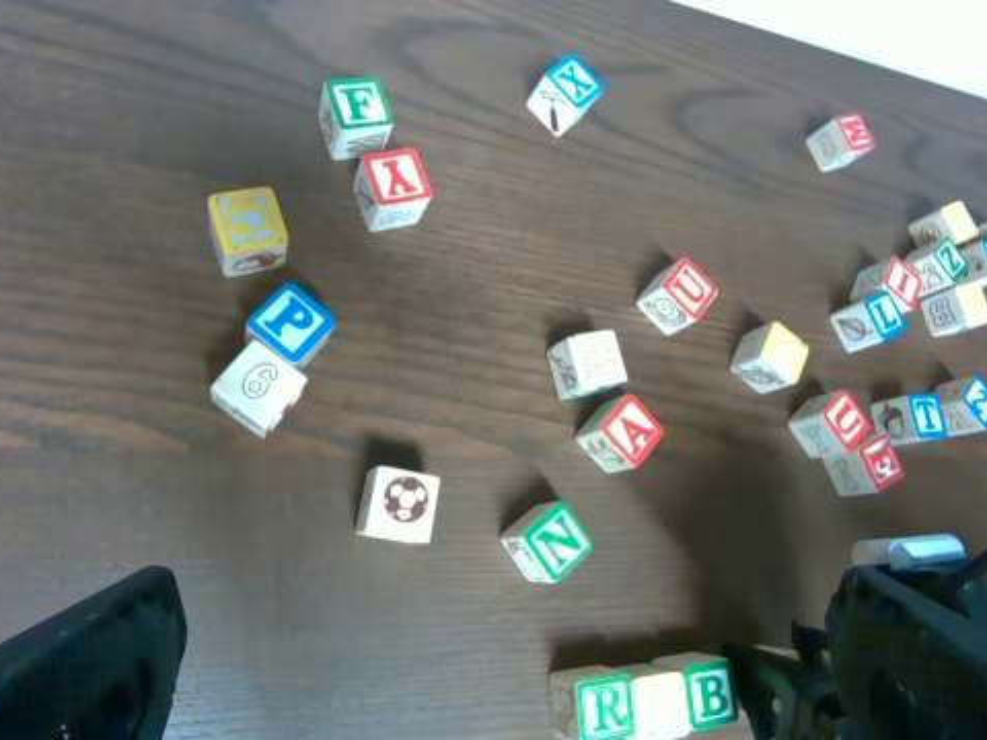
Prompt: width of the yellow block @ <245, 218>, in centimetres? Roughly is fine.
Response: 3cm

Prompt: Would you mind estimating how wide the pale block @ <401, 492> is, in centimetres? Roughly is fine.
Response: 3cm

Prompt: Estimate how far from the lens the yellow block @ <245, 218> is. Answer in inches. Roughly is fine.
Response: 12in

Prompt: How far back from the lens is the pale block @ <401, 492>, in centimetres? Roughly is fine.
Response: 30cm

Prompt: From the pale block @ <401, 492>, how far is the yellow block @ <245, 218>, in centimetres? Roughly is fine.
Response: 15cm

